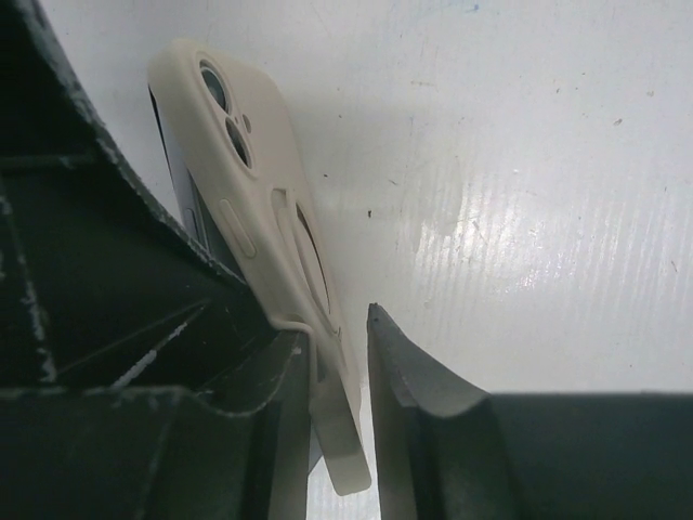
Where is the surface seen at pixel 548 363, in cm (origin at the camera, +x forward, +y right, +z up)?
(19.8, 9.5, -5.0)

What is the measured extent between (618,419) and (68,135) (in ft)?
0.263

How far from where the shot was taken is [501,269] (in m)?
0.192

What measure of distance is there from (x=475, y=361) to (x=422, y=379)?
127mm

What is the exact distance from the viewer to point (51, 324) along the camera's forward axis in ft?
0.223

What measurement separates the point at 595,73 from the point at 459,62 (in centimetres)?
5.9

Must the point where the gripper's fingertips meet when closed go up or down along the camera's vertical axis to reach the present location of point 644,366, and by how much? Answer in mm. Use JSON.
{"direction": "down", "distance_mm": 35}

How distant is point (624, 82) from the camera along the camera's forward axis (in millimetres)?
181

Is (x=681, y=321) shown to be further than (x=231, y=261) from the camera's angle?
Yes

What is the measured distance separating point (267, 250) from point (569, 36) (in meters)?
0.162

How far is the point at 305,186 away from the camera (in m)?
0.181

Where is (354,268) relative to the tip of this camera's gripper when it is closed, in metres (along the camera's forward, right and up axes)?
(0.044, 0.004, 0.013)

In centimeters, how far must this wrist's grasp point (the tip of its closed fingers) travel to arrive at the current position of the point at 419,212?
6.5

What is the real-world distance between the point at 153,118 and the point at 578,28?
0.621 ft

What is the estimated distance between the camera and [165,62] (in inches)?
4.13

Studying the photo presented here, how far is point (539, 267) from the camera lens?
19.2 cm

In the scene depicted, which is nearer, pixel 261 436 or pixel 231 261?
pixel 261 436

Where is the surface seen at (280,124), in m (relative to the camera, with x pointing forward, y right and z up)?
(0.170, -0.027, 0.054)

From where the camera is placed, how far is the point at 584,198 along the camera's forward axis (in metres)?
0.188

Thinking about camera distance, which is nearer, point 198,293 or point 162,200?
point 198,293

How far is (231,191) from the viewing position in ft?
0.367

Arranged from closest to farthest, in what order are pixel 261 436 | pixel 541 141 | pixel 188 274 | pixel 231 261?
pixel 261 436, pixel 188 274, pixel 231 261, pixel 541 141

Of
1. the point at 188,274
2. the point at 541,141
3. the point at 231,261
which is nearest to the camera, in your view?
the point at 188,274

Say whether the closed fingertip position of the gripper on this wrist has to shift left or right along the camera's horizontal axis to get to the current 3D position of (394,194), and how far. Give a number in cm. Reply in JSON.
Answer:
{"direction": "right", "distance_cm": 2.2}

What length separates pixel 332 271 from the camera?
7.62 inches

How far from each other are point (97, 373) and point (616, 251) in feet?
0.676

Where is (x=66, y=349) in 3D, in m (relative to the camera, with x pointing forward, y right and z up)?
(0.070, -0.048, -0.016)
